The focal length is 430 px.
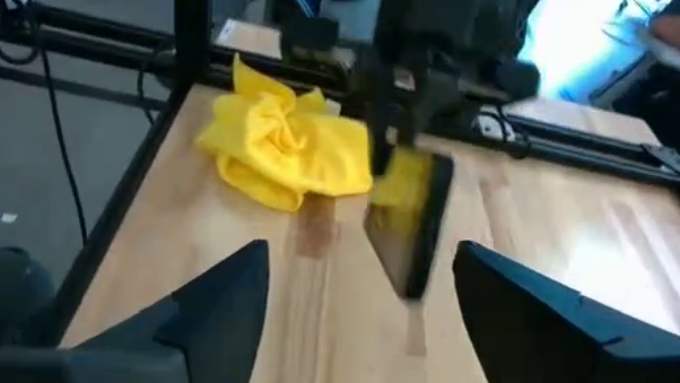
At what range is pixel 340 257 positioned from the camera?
426 mm

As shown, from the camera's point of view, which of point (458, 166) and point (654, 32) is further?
point (654, 32)

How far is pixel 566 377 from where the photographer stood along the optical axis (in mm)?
66

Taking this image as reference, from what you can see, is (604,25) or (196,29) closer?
(196,29)

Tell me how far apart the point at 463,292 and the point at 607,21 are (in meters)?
4.132

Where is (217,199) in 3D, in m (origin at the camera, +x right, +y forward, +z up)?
(-0.126, 0.438, -0.008)

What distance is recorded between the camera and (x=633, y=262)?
1.704 ft

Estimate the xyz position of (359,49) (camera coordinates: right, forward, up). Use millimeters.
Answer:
(13, 293, 97)

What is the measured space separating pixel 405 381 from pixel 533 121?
1.508 feet

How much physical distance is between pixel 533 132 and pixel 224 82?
0.447m

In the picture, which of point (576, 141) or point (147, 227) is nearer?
point (147, 227)

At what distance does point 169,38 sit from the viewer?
549 mm

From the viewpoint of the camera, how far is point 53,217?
1211 millimetres

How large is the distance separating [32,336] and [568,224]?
1.855ft

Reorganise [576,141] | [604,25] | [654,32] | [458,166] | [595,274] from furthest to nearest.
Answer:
1. [604,25]
2. [654,32]
3. [576,141]
4. [458,166]
5. [595,274]

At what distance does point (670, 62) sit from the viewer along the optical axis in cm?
131.5

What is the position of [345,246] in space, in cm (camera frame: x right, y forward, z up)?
(0.5, 43.6, -5.6)

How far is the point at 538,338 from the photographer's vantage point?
7.3 centimetres

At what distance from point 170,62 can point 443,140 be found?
374 millimetres

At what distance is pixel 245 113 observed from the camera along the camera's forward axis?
1.464 ft

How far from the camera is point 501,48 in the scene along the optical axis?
0.949ft

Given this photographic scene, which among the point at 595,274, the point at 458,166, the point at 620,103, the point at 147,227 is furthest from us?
the point at 620,103

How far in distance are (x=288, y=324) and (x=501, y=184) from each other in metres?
0.342
